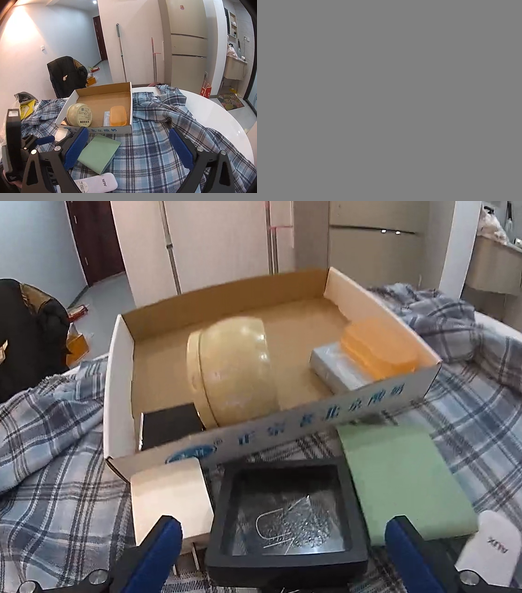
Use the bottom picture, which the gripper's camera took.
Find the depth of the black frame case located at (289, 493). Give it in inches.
5.8
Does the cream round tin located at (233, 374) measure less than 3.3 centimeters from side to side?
No.
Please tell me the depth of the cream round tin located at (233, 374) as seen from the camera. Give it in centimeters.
14.3
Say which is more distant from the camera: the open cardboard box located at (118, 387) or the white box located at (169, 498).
open cardboard box
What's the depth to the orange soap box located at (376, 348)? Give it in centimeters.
19.2
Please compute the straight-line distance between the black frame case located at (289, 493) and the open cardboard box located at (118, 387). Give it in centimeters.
14.9
